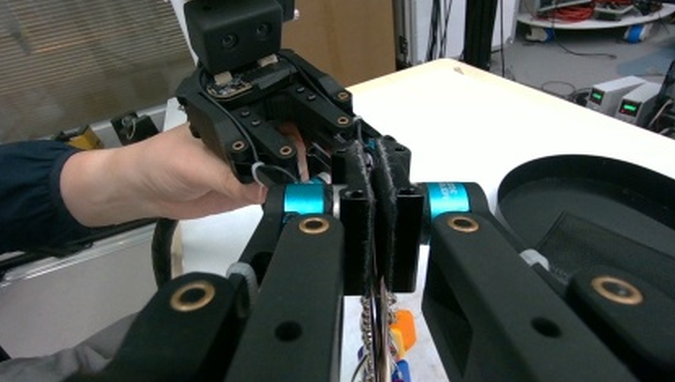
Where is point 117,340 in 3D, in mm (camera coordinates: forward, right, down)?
(369, -231, 157)

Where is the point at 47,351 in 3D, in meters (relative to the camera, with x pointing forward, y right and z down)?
(1.114, -0.916, 0.509)

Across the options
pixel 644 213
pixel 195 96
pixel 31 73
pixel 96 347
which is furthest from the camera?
pixel 31 73

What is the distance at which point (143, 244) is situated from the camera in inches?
57.17

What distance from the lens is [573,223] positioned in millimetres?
272

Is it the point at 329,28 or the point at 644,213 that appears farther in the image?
the point at 329,28

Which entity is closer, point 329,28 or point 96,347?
point 96,347

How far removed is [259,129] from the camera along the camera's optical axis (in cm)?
16.8

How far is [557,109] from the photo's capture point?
493 mm

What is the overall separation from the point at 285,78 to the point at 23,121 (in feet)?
6.54

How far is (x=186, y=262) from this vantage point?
36.2 centimetres

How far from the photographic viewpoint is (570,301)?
0.06m

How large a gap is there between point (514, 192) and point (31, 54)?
6.417 feet

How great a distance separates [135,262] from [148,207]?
1.28m

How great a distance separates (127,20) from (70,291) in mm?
1174

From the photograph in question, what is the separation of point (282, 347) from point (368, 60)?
192.4cm

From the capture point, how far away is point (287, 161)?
156 mm

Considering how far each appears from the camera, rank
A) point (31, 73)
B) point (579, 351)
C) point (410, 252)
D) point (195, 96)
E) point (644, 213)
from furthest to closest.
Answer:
point (31, 73), point (644, 213), point (195, 96), point (410, 252), point (579, 351)

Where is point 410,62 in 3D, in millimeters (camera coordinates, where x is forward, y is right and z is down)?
(1874, 390, -685)

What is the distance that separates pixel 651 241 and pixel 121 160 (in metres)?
0.43

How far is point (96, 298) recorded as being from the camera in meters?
1.25

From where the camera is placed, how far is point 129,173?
0.876ft

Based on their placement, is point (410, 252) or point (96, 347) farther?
point (96, 347)
